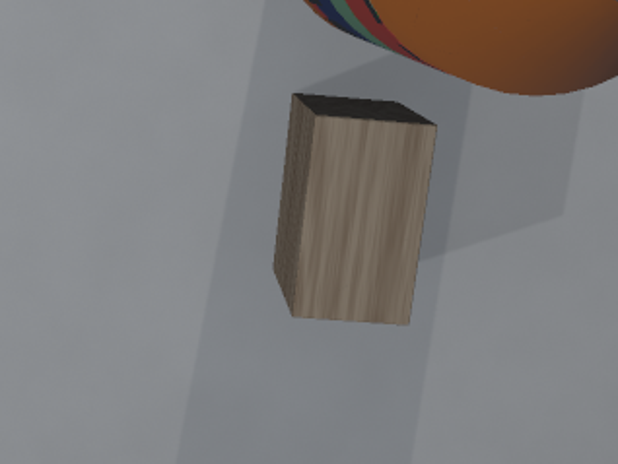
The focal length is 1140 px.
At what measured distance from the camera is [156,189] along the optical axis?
0.362 meters

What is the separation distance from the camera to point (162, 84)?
35.5 cm

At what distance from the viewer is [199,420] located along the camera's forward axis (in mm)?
383

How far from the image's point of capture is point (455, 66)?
218mm

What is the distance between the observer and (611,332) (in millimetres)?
396

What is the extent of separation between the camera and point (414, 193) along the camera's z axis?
1.052 feet

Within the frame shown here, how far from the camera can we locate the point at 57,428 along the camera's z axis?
37.7 centimetres

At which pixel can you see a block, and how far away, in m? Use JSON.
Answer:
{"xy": [352, 208], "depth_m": 0.319}

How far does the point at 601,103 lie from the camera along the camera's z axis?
376mm
